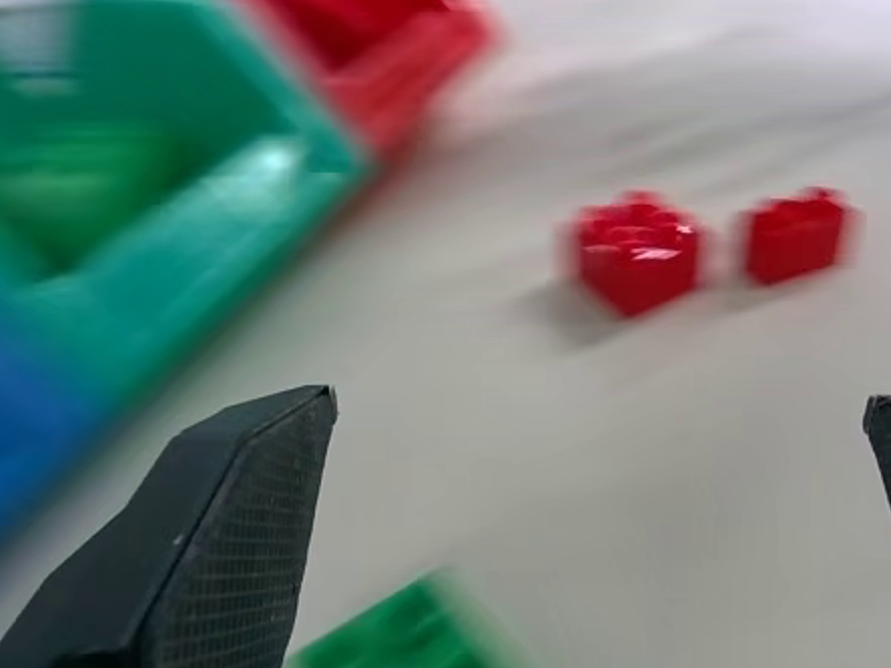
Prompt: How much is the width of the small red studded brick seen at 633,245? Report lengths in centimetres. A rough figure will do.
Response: About 4 centimetres.

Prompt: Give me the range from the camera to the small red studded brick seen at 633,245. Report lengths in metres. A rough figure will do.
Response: About 0.23 metres.

